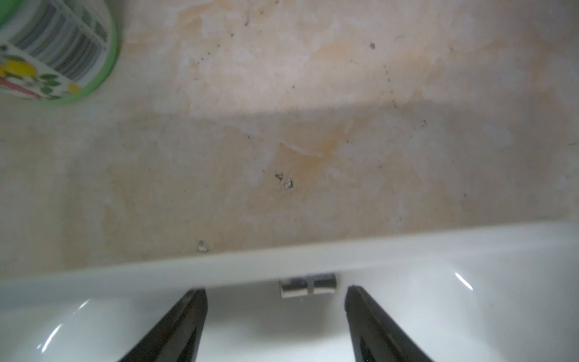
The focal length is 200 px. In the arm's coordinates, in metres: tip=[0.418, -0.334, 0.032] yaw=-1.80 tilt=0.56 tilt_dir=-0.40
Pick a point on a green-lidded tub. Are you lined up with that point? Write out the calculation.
Green-lidded tub: at (56, 46)
Where the gripper would land: (281, 290)
Gap right in the picture ≈ -0.090 m
Gap up in the picture ≈ 0.099 m
Picture right, in the arm's axes = (cos(yaw), sin(yaw)) = (cos(-1.80), sin(-1.80)) = (-0.227, -0.974)
Picture up, in the arm's axes = (-sin(yaw), cos(yaw)) = (0.974, -0.227)
Move = gap right · picture right + gap up · picture up = -0.090 · (-0.227, -0.974) + 0.099 · (0.974, -0.227) = (0.117, 0.065) m
Goal = tip + move = (0.418, -0.334) + (0.117, 0.065) = (0.535, -0.269) m
Distance to move = √(0.117² + 0.065²) = 0.134 m
Lined up (within 0.02 m)? 0.134 ≥ 0.02, so no
